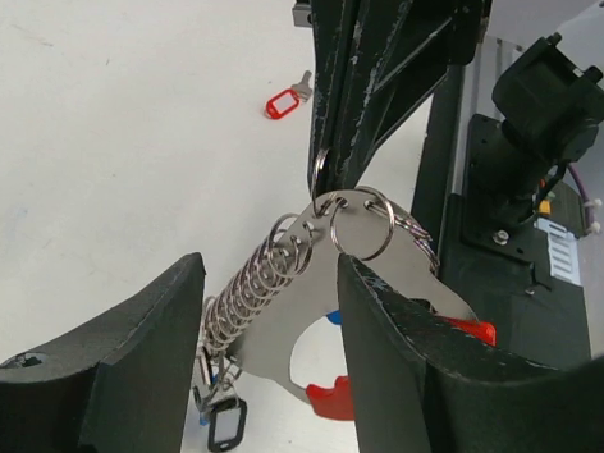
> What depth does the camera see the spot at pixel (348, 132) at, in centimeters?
15.9 centimeters
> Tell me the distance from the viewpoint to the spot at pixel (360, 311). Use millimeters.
115 millimeters
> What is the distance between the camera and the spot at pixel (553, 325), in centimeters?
43.5 centimeters
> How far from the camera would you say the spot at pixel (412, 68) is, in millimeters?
194 millimeters
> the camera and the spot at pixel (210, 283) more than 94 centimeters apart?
Nope
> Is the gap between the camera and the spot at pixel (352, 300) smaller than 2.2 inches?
Nope
